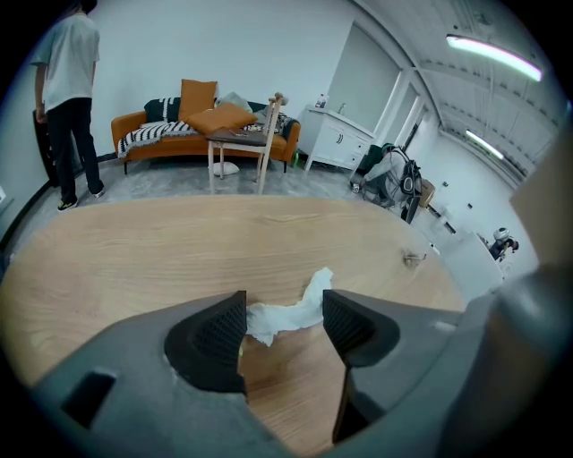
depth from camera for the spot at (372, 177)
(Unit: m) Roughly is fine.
approximately 1.47 meters
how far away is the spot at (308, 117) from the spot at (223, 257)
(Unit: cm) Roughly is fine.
approximately 204 centimeters
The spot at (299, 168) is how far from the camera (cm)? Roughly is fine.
approximately 172 centimeters
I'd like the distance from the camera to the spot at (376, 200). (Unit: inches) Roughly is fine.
approximately 66 inches
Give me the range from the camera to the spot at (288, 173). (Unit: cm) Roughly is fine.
approximately 149 centimeters
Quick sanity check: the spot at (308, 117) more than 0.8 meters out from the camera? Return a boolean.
true
